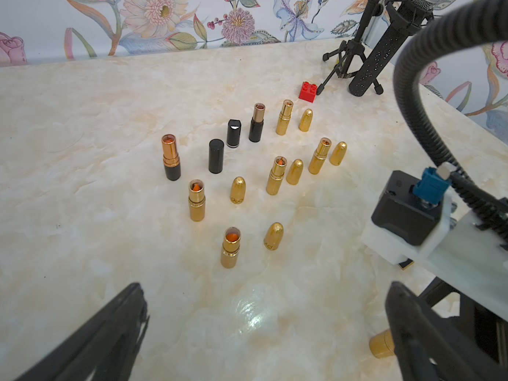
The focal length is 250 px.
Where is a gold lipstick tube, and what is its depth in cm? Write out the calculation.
Location: (325, 143)
Edges: (311, 173), (328, 138)
Apparent span = √((328 − 311)² + (173 − 138)²) = 39 px
Real span ≈ 5.6 cm
Depth = focal length × real span ÷ apparent span = 250 × 5.6 ÷ 39 = 35.9 cm
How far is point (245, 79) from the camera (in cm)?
53.4
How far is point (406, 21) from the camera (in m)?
0.41
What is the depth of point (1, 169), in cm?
30.1
